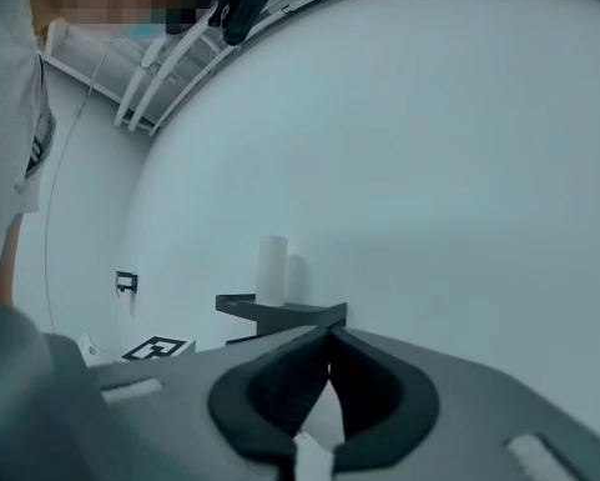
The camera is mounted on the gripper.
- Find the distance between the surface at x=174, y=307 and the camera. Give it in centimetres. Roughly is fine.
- 55 centimetres
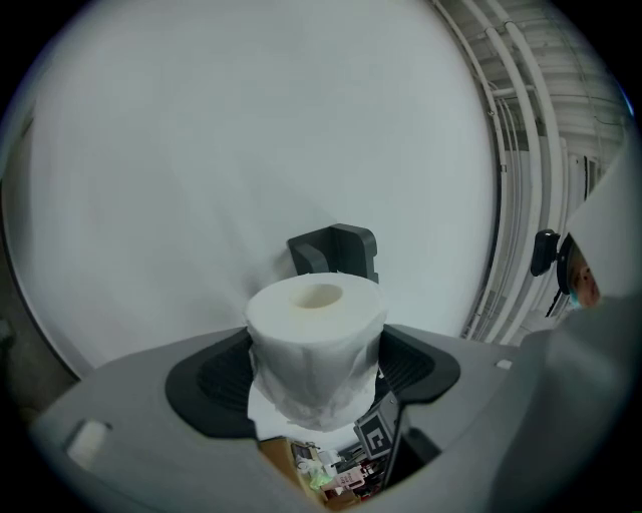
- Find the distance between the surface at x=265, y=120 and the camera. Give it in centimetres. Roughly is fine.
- 17 centimetres
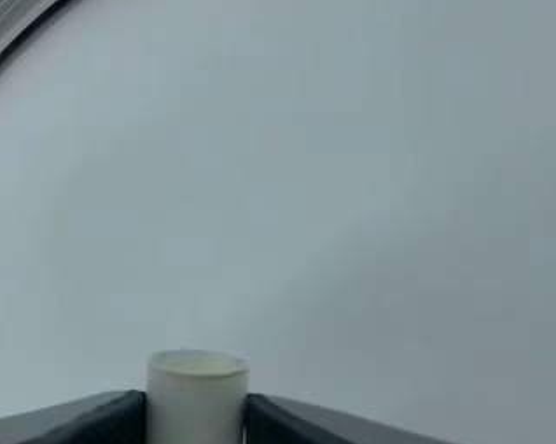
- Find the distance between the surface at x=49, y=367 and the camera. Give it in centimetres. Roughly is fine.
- 19 centimetres
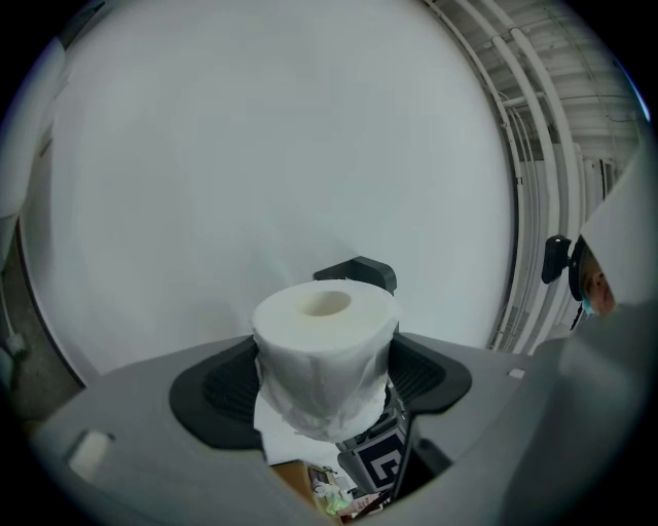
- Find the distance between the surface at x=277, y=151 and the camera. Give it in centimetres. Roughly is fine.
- 21 centimetres
